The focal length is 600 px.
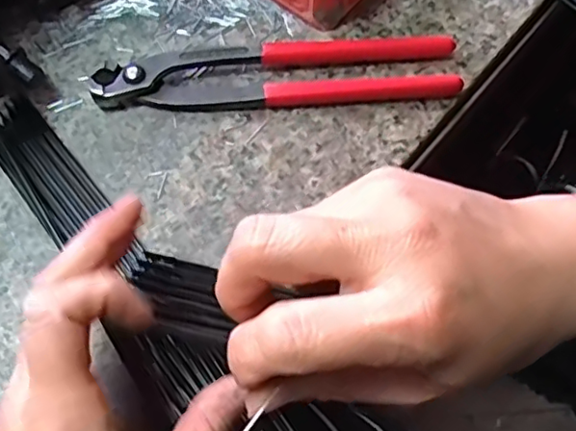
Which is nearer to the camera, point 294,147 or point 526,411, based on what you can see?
point 294,147

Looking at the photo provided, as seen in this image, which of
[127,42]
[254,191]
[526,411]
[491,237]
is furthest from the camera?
[526,411]

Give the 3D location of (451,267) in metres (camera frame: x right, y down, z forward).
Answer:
(0.046, 0.015, 0.166)

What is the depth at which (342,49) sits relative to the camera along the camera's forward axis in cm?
33.2

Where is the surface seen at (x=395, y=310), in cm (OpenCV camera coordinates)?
(2.9, 2.5, 15.9)

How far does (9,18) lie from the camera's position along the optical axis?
1.143 ft

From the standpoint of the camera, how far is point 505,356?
184 mm

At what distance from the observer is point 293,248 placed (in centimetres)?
16.4

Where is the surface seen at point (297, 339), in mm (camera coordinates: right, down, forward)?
(2, 33, 158)

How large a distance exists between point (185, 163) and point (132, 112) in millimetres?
44

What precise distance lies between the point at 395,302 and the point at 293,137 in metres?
0.175

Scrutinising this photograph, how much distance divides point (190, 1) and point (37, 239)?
0.535 ft

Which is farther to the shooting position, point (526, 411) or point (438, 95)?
point (526, 411)

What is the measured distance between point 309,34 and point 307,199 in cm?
10.4

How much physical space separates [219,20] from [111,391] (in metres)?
0.211

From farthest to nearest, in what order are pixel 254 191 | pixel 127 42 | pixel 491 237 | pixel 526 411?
pixel 526 411
pixel 127 42
pixel 254 191
pixel 491 237

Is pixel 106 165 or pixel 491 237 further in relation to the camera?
pixel 106 165

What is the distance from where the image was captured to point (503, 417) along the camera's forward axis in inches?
39.82

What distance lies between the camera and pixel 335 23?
0.345m

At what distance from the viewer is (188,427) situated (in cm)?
20.9

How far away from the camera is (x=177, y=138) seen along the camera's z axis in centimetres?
31.9

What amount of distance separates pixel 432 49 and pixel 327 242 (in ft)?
0.675

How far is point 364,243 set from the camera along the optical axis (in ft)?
0.544
